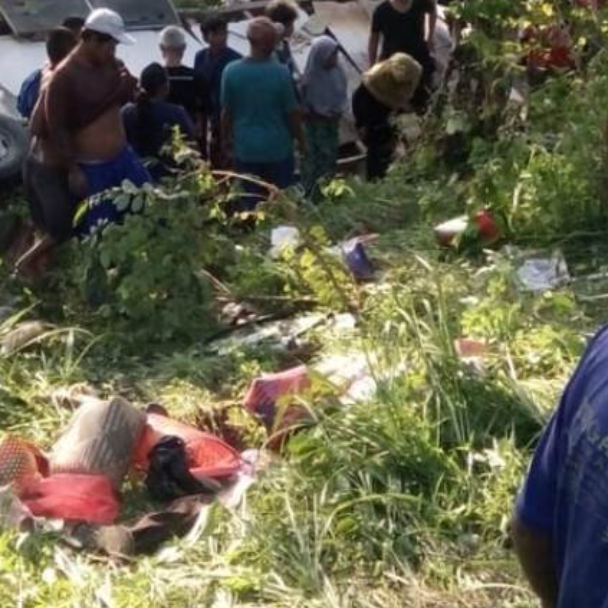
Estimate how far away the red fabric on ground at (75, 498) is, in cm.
507.8
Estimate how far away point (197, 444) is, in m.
5.41
